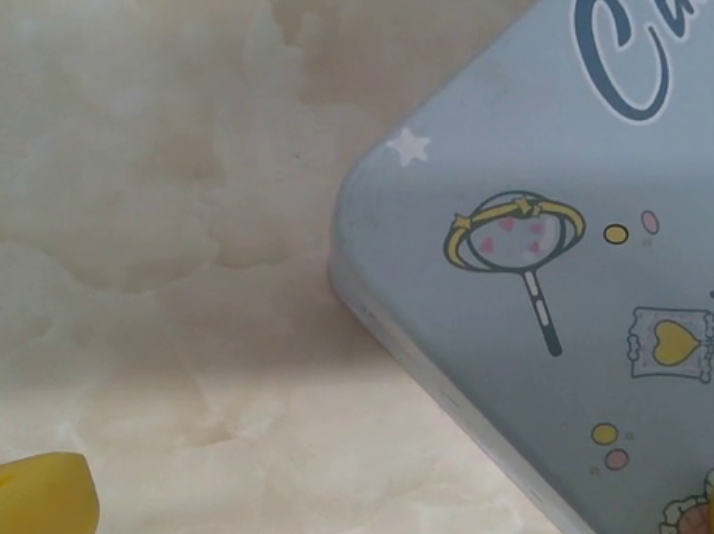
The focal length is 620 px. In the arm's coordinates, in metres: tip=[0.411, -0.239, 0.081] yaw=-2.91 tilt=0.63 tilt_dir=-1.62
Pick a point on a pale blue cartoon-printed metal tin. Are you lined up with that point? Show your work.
Pale blue cartoon-printed metal tin: pixel (627, 245)
Where the gripper would land, going straight down: (350, 435)
Error right in the picture: about 0.032 m
Error up in the picture: about 0.038 m
Picture right, in the arm's axes = (cos(yaw), sin(yaw)) = (cos(-2.91), sin(-2.91)) = (-0.973, -0.230)
Picture up, in the arm's axes = (-sin(yaw), cos(yaw)) = (0.230, -0.973)
Move = error right * picture right + error up * picture up = 0.032 * (-0.973, -0.230) + 0.038 * (0.230, -0.973) = (-0.022, -0.044) m
Goal = tip + move = (0.411, -0.239) + (-0.022, -0.044) = (0.389, -0.283) m
Distance to move = sqrt((-0.022)^2 + (-0.044)^2) = 0.049 m
Lined up (within 0.02 m)? 0.049 >= 0.02, so no
